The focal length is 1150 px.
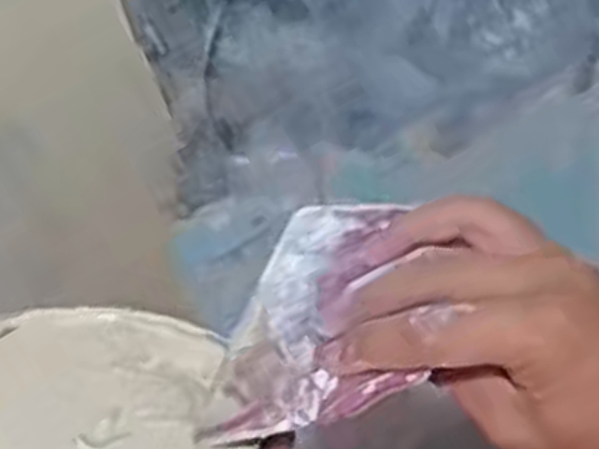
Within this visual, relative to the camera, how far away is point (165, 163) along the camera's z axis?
653mm

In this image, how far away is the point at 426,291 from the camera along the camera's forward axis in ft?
1.347

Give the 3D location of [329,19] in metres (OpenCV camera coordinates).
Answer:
(0.017, -0.114, 0.639)

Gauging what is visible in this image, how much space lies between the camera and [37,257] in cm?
65.7

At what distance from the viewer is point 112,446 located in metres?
0.447

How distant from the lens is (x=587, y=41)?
746 mm

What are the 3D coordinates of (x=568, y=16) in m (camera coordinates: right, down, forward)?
(0.169, -0.130, 0.722)

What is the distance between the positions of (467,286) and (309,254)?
102mm

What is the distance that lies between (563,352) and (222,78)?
303 mm

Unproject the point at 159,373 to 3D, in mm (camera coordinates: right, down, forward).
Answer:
(-61, 65, 497)

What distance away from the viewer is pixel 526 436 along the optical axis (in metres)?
0.407

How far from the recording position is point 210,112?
2.119ft

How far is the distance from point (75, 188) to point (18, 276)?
0.065 metres

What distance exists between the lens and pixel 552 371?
0.393m

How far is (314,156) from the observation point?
0.708m
